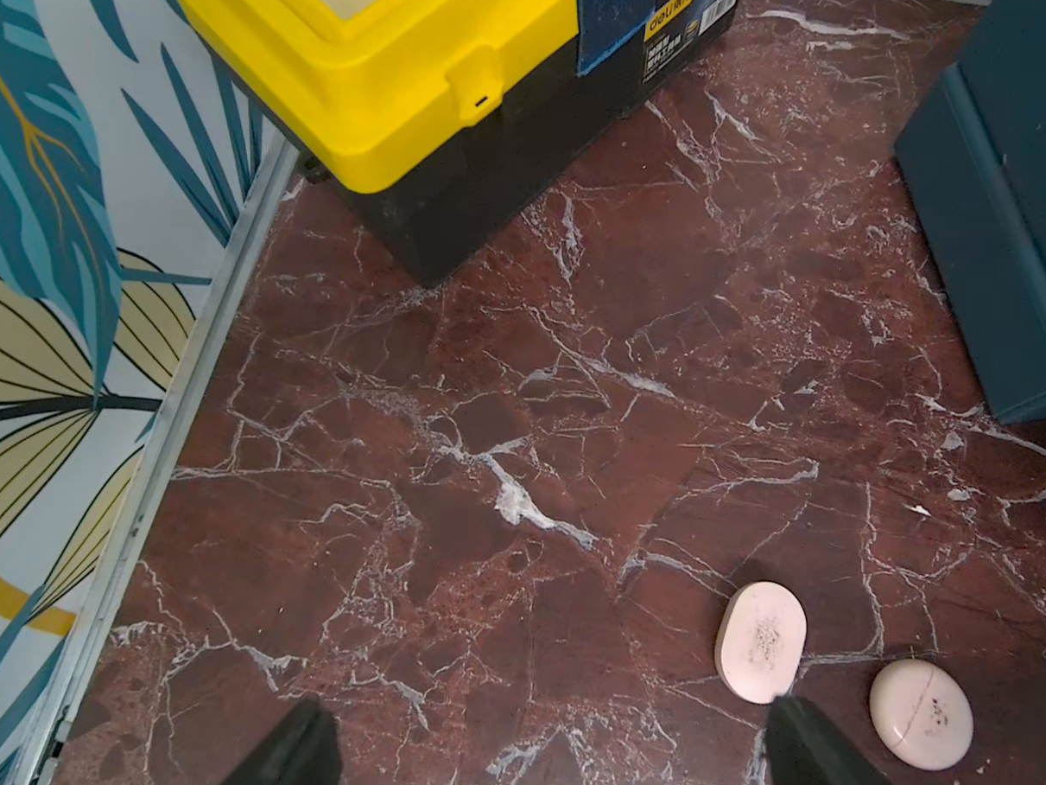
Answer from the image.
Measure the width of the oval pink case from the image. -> ~4.5 centimetres.
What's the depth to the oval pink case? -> ~31.1 centimetres.
